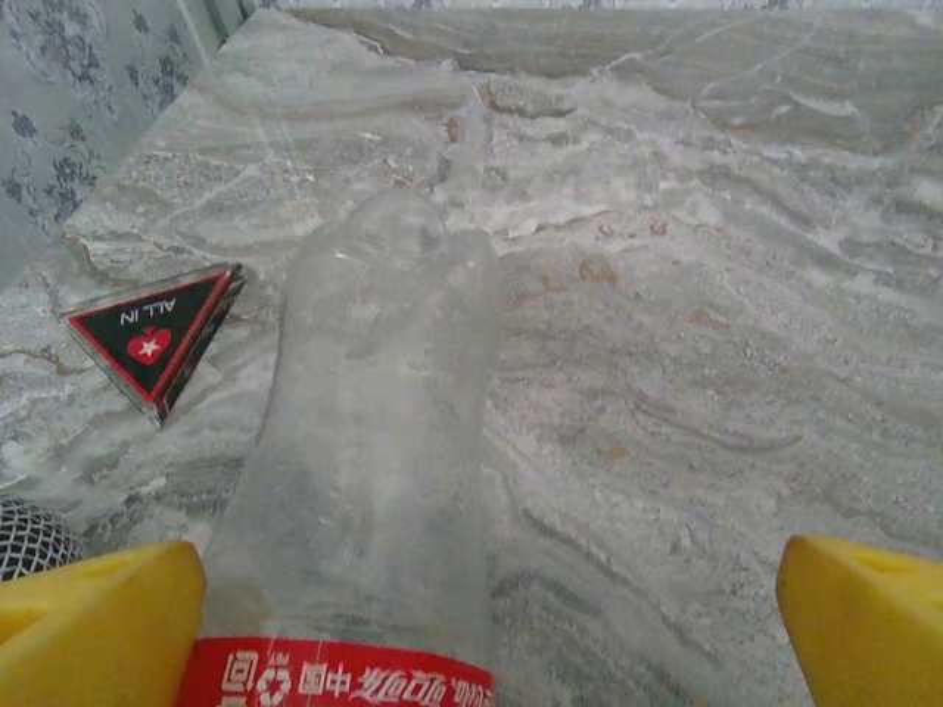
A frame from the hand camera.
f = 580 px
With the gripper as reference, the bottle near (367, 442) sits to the left.
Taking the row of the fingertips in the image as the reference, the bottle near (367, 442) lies above it.
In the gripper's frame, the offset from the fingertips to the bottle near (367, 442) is 3.6 cm to the left, 3.0 cm down and 8.0 cm forward.
